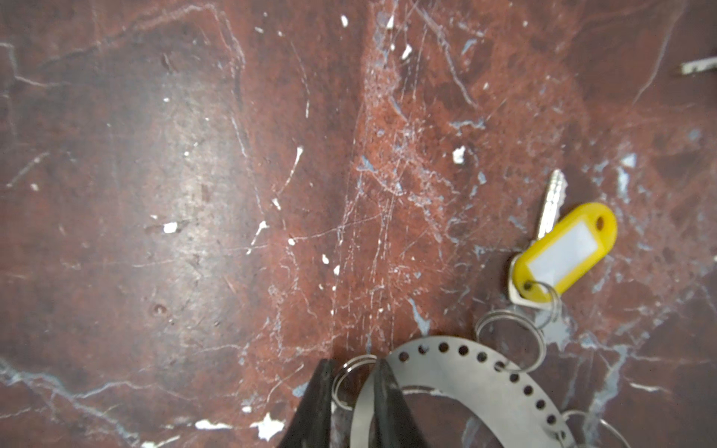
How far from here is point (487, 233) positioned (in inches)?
4.06

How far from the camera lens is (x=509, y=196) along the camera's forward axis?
103 mm

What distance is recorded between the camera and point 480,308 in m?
0.105

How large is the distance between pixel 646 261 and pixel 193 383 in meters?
0.194

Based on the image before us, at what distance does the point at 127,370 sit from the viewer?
0.318ft

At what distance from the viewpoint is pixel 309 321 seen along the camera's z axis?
100 millimetres

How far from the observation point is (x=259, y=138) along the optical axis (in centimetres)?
9.5

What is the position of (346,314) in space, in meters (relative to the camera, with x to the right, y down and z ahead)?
(-0.001, 0.033, 0.101)

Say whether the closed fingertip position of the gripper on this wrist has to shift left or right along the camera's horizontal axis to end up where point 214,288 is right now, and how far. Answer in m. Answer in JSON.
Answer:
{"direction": "left", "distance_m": 0.051}

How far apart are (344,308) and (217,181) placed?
0.067 metres

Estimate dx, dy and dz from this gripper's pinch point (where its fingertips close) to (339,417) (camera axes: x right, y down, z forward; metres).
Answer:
(-0.003, 0.023, 0.009)

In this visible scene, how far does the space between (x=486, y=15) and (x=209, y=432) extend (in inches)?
7.44

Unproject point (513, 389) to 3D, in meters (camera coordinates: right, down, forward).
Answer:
(0.066, 0.061, 0.101)

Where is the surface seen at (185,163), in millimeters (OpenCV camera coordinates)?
(-61, -22, 94)

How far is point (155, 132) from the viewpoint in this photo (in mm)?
93

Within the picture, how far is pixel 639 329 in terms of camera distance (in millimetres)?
110

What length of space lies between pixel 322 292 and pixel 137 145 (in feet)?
0.281

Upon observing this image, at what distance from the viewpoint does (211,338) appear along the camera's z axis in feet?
0.323

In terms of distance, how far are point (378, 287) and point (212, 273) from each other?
0.064 m

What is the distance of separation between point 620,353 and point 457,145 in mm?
112

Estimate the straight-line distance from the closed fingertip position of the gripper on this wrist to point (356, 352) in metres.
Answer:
0.009

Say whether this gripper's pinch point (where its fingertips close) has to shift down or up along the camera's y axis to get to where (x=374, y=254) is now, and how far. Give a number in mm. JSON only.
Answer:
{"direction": "up", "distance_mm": 40}
